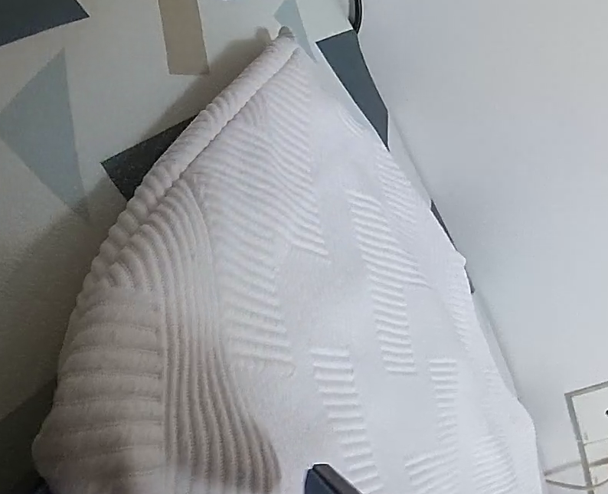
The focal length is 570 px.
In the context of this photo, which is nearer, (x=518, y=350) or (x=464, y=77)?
(x=464, y=77)

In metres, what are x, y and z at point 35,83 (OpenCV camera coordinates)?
(-0.089, -0.060, 0.178)

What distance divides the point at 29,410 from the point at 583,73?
0.530 metres

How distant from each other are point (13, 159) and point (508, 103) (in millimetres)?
473

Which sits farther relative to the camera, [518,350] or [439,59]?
[518,350]

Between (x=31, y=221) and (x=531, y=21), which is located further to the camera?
(x=531, y=21)

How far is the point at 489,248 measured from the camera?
1.955 ft

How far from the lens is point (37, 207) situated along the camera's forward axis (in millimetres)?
165

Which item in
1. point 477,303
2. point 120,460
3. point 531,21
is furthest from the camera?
point 477,303

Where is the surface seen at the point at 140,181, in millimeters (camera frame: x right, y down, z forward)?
(-60, -25, 209)

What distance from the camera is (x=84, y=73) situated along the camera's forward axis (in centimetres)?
20.3

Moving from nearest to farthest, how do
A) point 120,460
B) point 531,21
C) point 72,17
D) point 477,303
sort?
1. point 120,460
2. point 72,17
3. point 531,21
4. point 477,303

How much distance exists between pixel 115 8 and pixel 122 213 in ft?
0.367

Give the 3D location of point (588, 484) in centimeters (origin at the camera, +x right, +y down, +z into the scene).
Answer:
(42.7, 31.3, 70.5)

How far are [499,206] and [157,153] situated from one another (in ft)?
1.426

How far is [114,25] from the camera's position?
0.748 feet

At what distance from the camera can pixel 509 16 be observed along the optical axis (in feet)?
1.571

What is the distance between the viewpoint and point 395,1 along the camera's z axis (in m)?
0.501

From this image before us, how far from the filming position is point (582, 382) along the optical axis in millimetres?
639

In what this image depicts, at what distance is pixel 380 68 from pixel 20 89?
41.9 cm

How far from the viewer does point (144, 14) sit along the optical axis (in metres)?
0.252

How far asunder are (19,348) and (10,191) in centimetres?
4.9

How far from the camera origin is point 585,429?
26.30 inches
